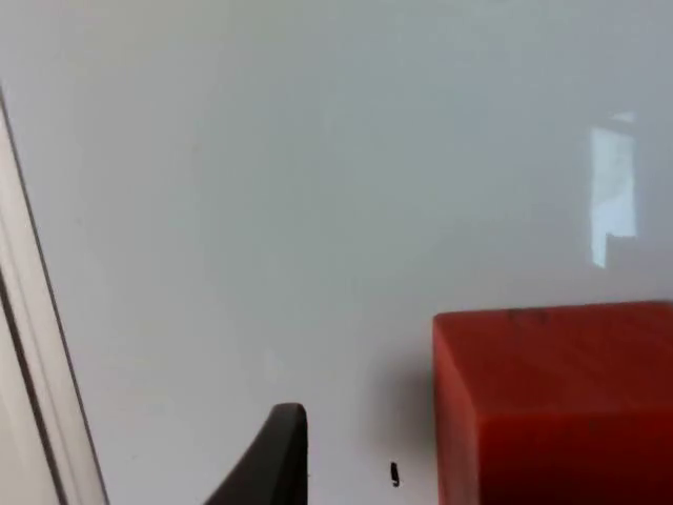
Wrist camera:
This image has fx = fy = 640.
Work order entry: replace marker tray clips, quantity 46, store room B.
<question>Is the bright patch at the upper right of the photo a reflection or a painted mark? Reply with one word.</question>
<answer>Reflection</answer>
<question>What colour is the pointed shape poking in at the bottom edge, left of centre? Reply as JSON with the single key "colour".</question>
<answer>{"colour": "black"}</answer>
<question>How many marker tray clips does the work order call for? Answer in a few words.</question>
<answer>46 clips</answer>
<question>Need to know the nearer one: the surface at (47, 293) or the red cube at (556, 405).</question>
<answer>the red cube at (556, 405)</answer>
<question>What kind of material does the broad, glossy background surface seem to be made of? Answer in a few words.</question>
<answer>Smooth, shiny coated board</answer>
